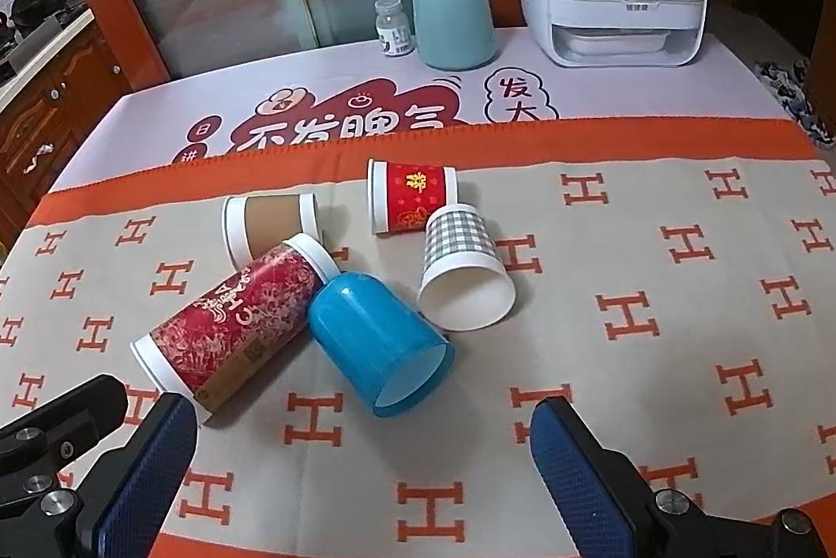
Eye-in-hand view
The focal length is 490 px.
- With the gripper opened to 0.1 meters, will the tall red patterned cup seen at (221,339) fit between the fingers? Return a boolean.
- True
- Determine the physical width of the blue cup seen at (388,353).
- 0.071 meters, roughly.
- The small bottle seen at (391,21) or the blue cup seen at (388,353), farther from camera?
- The small bottle, it's more distant.
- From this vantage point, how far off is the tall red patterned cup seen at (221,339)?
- Approximately 0.371 meters.
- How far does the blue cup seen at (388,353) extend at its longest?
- I'd guess 0.121 meters.
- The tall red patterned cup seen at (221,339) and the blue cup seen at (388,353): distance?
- 0.133 meters or so.
